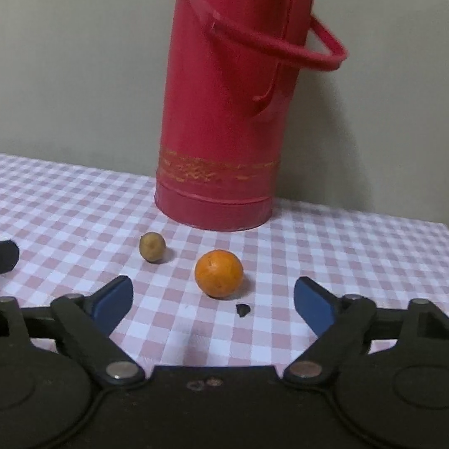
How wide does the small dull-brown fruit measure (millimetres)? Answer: approximately 26mm
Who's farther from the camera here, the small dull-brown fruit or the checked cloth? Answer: the checked cloth
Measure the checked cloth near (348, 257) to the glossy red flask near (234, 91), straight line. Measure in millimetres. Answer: approximately 217mm
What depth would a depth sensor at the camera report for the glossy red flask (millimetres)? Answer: approximately 285mm
